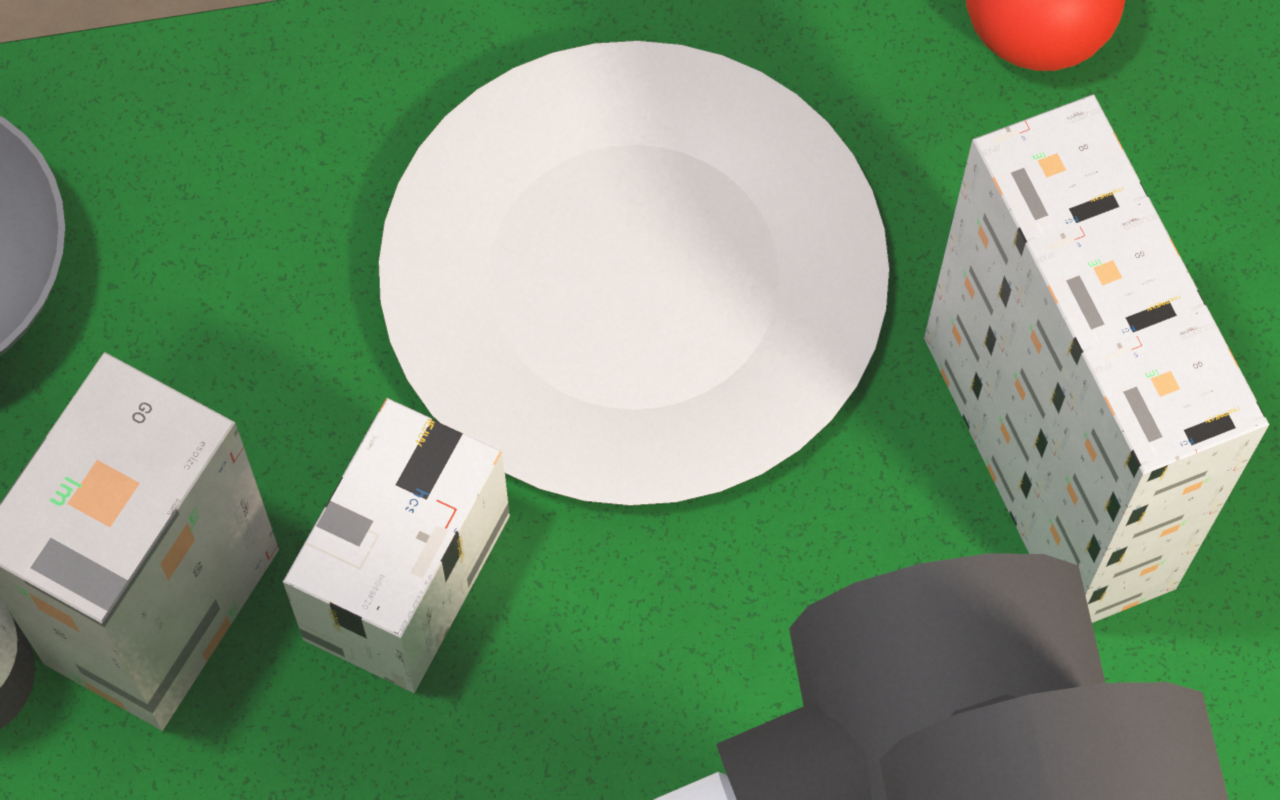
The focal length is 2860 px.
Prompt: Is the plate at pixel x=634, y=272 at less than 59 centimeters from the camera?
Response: no

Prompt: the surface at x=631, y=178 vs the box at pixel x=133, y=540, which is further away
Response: The surface at x=631, y=178 lies farther out.

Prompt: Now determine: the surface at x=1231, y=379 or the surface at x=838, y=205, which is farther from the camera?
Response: Looks like the surface at x=838, y=205.

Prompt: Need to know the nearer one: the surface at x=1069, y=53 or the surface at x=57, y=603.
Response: The surface at x=57, y=603 is in front.

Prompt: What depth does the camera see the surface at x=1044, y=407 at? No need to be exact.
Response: It's about 117 centimeters away.

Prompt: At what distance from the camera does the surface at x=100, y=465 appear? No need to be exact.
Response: It's roughly 113 centimeters from the lens.

